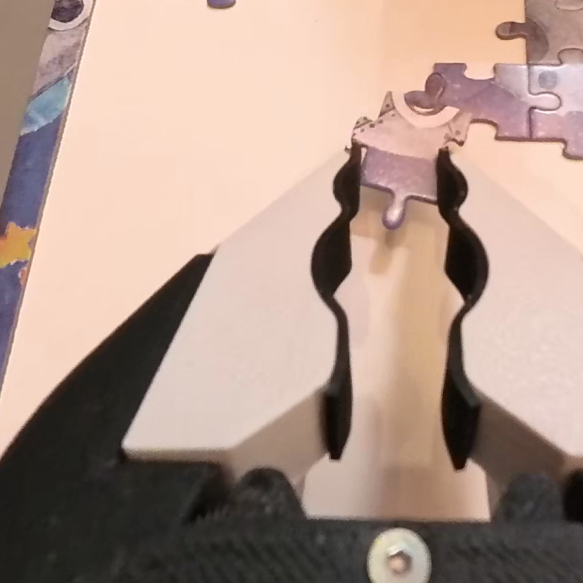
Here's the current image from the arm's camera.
From the viewpoint of this photo, the spot at [80, 399] is 8.0 centimetres away.
Of the spot at [147, 321] and the spot at [422, 375], the one sitting further away is the spot at [422, 375].
The spot at [88, 169] has a depth from the camera of 18.7 centimetres.
